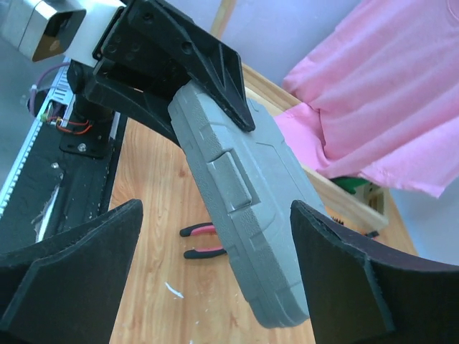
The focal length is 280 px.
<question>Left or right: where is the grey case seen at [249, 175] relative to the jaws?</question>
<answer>Relative to the end effector, the grey case seen at [249, 175] falls on the right.</answer>
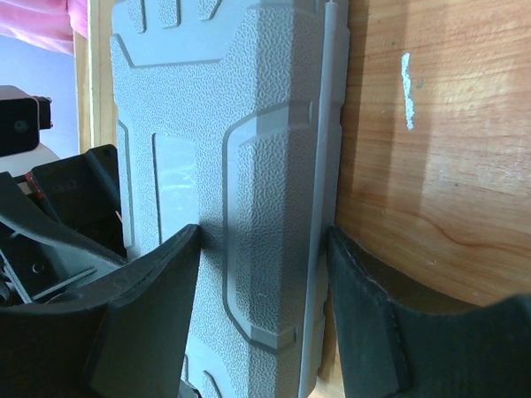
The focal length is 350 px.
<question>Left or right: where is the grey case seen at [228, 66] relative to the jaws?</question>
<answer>Relative to the end effector, the grey case seen at [228, 66] falls on the left.</answer>
